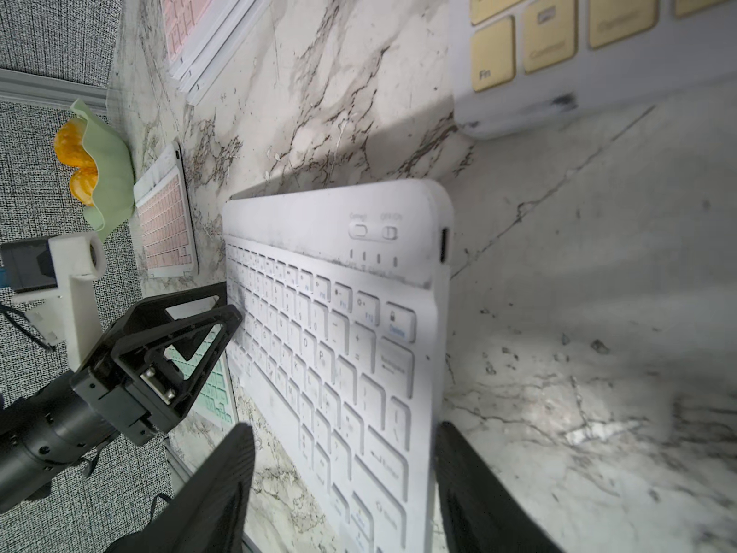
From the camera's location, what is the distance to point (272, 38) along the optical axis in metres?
0.20

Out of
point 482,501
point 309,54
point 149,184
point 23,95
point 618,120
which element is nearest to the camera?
point 482,501

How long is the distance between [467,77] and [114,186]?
0.58m

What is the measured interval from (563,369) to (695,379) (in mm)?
31

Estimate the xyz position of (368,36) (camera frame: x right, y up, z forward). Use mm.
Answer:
(0, 107, 146)

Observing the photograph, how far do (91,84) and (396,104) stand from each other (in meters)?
0.86

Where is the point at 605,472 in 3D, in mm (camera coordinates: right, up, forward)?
(78, -60, 110)

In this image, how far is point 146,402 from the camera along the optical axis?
0.620ft

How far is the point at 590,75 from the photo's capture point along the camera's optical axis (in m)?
0.10

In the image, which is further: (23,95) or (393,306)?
(23,95)

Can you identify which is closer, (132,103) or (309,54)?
(309,54)

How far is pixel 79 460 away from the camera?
0.705 ft

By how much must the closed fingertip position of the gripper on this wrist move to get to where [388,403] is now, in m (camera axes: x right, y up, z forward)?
(0.013, 0.010, 0.005)

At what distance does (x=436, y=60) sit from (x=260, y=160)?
5.93 inches

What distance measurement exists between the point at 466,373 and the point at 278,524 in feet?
0.94

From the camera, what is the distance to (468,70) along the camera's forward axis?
11.8 cm

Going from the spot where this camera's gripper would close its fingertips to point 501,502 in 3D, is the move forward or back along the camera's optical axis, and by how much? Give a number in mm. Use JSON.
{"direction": "back", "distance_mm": 28}

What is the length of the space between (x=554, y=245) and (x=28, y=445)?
12.21 inches

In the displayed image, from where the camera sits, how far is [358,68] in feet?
0.50

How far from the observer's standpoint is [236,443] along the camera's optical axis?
8.2cm

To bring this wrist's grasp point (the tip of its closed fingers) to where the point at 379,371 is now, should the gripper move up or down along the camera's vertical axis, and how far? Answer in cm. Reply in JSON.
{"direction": "up", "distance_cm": 1.9}

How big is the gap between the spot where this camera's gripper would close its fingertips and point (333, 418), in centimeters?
3.4

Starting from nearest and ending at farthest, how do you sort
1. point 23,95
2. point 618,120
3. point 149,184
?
point 618,120 → point 149,184 → point 23,95

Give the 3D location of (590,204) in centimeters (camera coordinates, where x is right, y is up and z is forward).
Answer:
(6.8, 2.1, 10.1)

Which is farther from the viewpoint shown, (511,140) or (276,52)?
(276,52)

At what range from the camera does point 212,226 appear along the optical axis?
312mm

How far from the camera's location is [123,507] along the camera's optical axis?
62.0 cm
